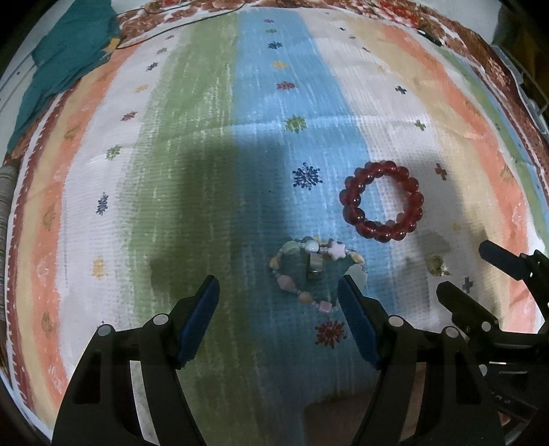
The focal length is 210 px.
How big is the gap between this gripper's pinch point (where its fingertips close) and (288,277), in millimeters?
11

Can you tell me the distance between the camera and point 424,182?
6.23 inches

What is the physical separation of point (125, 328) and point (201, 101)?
22.6 centimetres

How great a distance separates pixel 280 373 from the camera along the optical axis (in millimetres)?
118

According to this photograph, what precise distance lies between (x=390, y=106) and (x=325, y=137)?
0.328 feet

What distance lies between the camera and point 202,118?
0.580 feet

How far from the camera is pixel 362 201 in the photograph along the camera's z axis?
0.154m

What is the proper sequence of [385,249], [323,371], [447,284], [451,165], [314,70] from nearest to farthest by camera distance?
[447,284] → [323,371] → [385,249] → [451,165] → [314,70]

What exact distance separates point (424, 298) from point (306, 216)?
4.70 inches

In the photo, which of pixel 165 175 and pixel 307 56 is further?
pixel 307 56

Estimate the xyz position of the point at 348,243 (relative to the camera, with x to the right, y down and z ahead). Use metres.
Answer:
(0.051, 0.012, 0.146)

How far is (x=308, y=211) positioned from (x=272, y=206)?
2.7 cm

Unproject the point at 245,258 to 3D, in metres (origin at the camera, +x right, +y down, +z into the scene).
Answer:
(-0.022, 0.022, 0.142)

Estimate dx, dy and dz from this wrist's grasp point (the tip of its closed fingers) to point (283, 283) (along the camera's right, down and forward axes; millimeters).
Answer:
(4, 3, 7)

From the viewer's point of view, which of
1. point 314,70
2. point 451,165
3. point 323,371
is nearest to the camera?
point 323,371

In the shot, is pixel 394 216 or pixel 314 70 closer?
pixel 394 216

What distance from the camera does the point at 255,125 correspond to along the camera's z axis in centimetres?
17.4

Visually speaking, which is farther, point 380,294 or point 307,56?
point 307,56

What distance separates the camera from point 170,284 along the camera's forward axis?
0.434ft

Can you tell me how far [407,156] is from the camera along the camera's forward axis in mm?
165

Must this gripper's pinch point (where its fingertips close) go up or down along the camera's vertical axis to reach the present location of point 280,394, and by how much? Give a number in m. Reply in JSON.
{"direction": "down", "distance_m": 0.082}

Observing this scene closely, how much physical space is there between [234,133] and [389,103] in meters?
0.174

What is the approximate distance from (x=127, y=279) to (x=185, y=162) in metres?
0.108

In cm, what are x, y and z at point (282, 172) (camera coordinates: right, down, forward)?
(0.3, -4.2, 16.1)

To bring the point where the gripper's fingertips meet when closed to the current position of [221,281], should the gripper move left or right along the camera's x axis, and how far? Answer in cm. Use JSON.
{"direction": "left", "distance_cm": 3.8}

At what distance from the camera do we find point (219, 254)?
5.58 inches

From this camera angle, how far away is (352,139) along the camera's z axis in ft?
0.553
